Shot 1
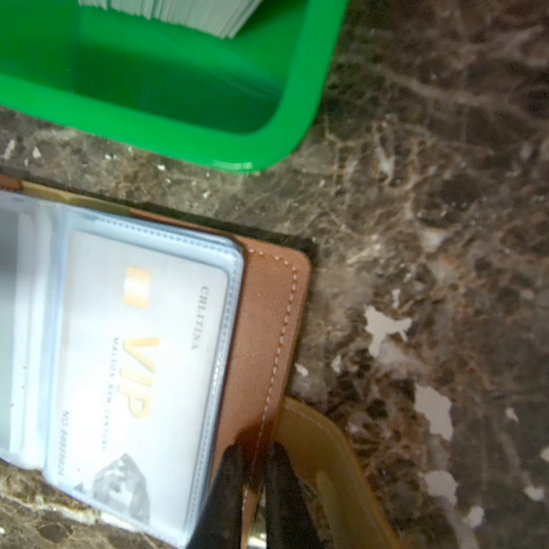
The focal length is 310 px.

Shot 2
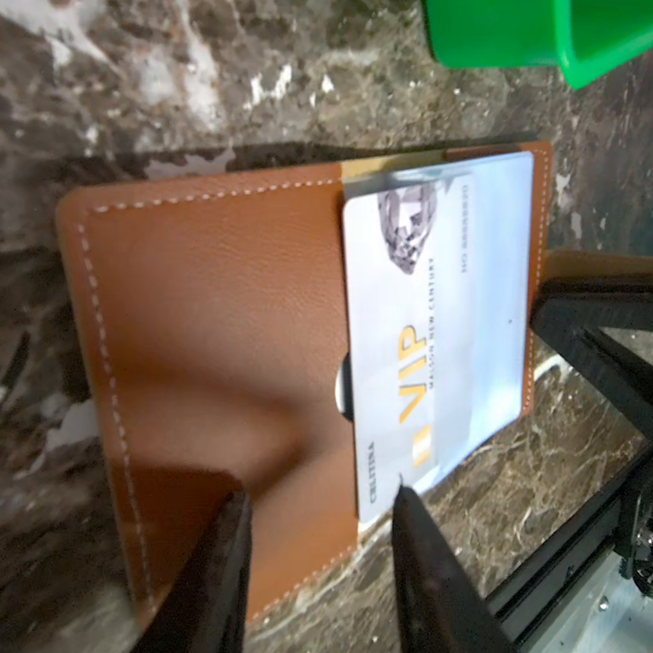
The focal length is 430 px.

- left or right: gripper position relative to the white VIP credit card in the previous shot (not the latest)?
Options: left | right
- right
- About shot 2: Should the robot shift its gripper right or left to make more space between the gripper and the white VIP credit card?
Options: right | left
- left
